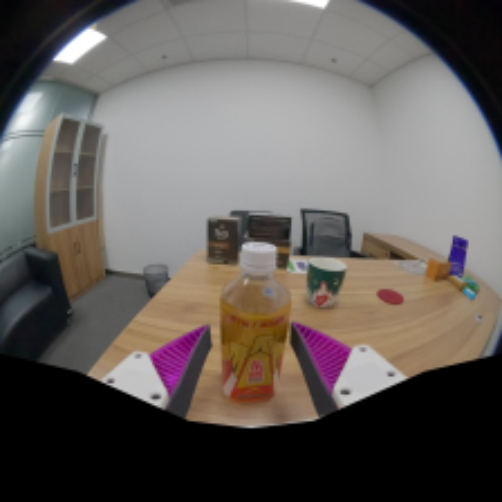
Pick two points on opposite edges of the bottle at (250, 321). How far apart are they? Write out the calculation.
Actual span ≈ 5.9 cm
Opposite edges: (220, 321), (290, 321)
Span in the image = 290 - 220 = 70 px
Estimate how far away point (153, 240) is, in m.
1.854
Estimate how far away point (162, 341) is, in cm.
26.9
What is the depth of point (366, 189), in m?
1.692
